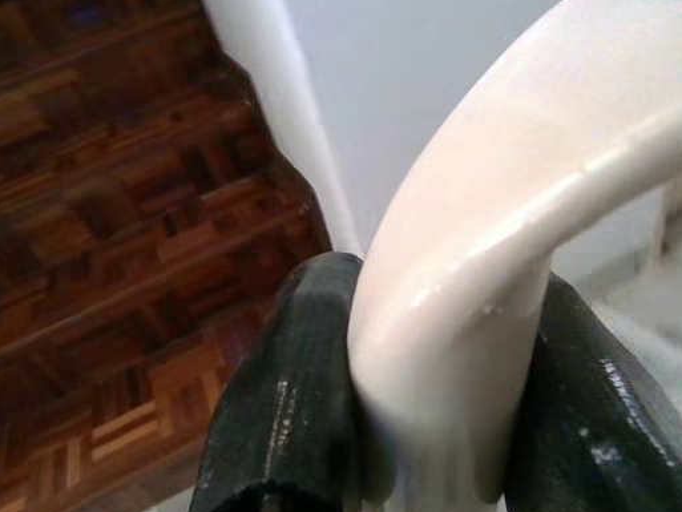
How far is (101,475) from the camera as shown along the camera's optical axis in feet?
2.775

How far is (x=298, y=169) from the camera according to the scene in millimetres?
920

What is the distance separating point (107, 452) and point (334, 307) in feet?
3.114

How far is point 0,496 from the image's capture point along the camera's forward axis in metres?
0.864

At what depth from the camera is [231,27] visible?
91.1 centimetres

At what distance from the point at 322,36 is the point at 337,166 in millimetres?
168

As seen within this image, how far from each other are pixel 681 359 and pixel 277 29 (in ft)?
2.738

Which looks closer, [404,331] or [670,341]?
[404,331]

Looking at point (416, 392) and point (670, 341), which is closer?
point (416, 392)

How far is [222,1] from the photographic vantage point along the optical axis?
34.80 inches

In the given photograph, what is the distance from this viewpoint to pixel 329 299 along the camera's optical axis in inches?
2.69

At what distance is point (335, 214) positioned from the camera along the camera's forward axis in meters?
0.829

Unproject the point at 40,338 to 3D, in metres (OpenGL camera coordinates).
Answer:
(-0.512, -0.140, -0.910)

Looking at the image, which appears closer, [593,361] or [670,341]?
[593,361]

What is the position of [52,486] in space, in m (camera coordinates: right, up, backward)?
(-0.465, -0.370, -0.854)

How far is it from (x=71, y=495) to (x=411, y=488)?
94.8cm

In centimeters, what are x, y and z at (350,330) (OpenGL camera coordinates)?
(0.1, -0.9, -6.3)

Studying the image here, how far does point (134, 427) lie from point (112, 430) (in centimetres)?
4.2

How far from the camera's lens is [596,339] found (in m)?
0.061

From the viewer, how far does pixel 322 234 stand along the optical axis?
3.129ft
